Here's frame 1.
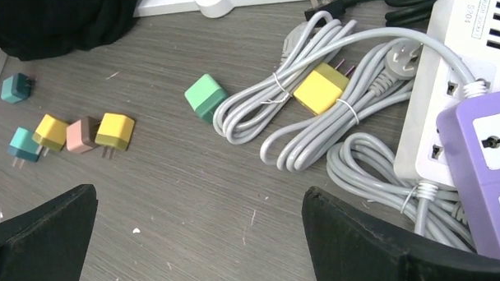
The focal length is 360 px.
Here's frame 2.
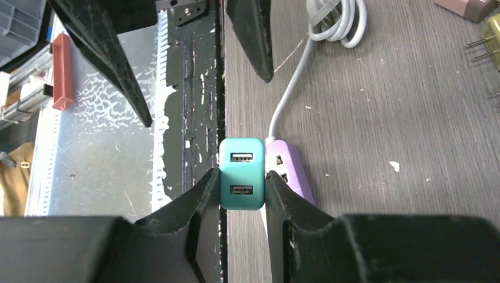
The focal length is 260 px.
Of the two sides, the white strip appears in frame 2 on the left.
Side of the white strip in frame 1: right.
